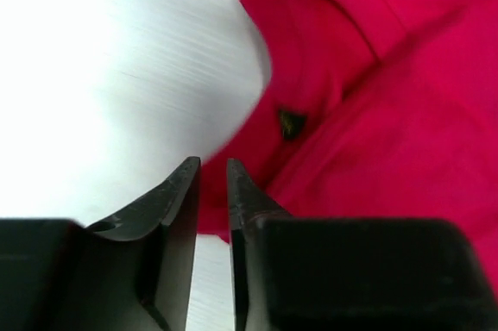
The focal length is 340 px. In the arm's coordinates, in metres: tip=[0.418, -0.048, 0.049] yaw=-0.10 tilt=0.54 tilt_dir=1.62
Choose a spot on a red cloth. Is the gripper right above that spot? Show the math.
Red cloth: pixel (380, 15)
Spot straight below the gripper: (222, 134)
Error right in the image ≈ 0.071 m
Error up in the image ≈ 0.062 m
Image right, in the arm's axes = (cos(yaw), sin(yaw)) = (cos(-0.10), sin(-0.10)) = (0.995, -0.100)
Image up, in the arm's axes = (-sin(yaw), cos(yaw)) = (0.100, 0.995)
Move = error right · image right + error up · image up = 0.071 · (0.995, -0.100) + 0.062 · (0.100, 0.995) = (0.077, 0.055) m
New position = tip + move = (0.418, -0.048) + (0.077, 0.055) = (0.495, 0.007) m
Length of the move = √(0.077² + 0.055²) = 0.095 m
Lined up (within 0.02 m)? 0.095 ≥ 0.02, so no
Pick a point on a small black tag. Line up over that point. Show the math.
Small black tag: pixel (292, 121)
Spot straight below the gripper: (222, 134)
Error right in the image ≈ 0.036 m
Error up in the image ≈ 0.012 m
Image right, in the arm's axes = (cos(yaw), sin(yaw)) = (cos(-0.10), sin(-0.10)) = (0.995, -0.100)
Image up, in the arm's axes = (-sin(yaw), cos(yaw)) = (0.100, 0.995)
Move = error right · image right + error up · image up = 0.036 · (0.995, -0.100) + 0.012 · (0.100, 0.995) = (0.037, 0.008) m
New position = tip + move = (0.418, -0.048) + (0.037, 0.008) = (0.455, -0.040) m
Length of the move = √(0.037² + 0.008²) = 0.038 m
Lined up to begin with (within 0.02 m)? 0.038 ≥ 0.02, so no
